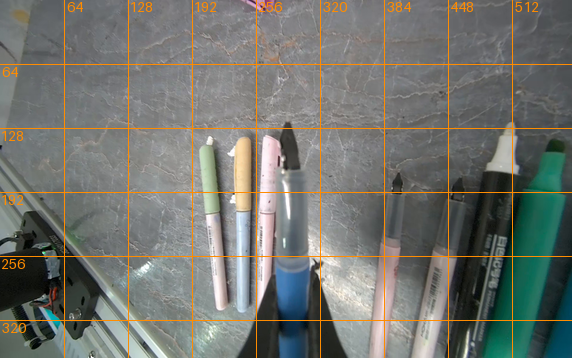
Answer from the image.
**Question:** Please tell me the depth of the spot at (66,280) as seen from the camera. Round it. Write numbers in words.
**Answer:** ten inches

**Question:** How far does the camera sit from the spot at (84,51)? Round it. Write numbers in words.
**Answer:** eleven inches

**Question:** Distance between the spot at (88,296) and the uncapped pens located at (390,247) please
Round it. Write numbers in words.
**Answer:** fourteen inches

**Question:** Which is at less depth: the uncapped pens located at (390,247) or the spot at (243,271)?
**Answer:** the uncapped pens located at (390,247)

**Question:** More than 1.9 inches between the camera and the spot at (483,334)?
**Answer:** yep

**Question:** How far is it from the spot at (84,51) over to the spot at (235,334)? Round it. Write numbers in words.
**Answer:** fifteen inches

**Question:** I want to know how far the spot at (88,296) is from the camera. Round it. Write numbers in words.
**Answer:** ten inches

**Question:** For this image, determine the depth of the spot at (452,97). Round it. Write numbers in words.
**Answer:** five inches

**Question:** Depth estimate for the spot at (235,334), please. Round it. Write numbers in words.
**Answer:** seven inches

